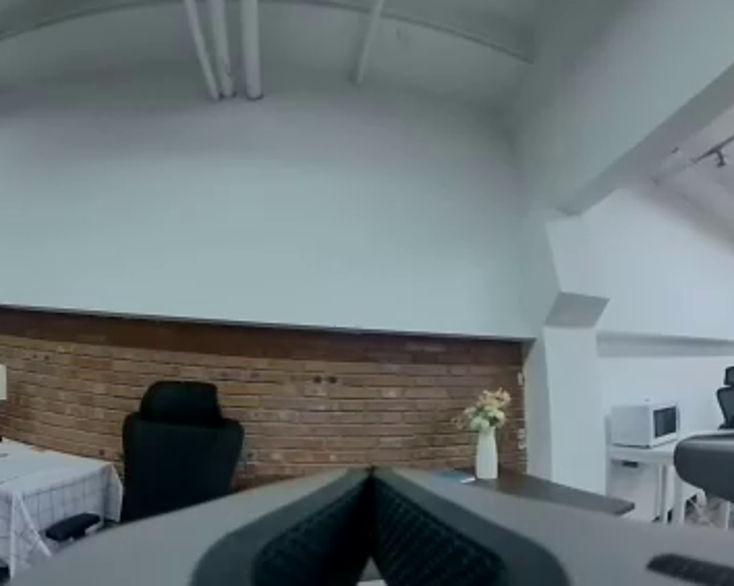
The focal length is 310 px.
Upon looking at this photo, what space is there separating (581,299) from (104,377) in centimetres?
240.6

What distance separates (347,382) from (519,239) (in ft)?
4.26

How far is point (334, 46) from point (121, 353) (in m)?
2.08

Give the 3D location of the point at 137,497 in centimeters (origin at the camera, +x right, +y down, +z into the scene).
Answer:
(-90.3, 78.9, 90.5)

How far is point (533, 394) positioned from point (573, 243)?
2.868 ft

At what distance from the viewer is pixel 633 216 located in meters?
2.17

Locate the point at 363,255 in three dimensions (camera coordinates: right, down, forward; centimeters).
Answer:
(-1.5, -17.9, 148.6)

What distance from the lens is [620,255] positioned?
196.0cm

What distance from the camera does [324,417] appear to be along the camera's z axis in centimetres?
134.1

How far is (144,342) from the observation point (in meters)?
1.25

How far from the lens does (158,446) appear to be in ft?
3.36

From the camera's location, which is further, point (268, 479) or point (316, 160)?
point (316, 160)

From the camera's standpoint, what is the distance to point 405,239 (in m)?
1.57

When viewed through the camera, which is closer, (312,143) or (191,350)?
(191,350)

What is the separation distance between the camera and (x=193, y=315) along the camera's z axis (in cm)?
122.4

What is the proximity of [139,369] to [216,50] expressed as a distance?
1619 mm

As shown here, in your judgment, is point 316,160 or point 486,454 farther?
point 316,160

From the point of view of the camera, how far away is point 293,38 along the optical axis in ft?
5.25

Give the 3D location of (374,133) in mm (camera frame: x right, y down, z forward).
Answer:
(44, -941, 1753)

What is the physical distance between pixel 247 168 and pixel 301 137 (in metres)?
0.36

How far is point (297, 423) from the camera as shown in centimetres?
130.6
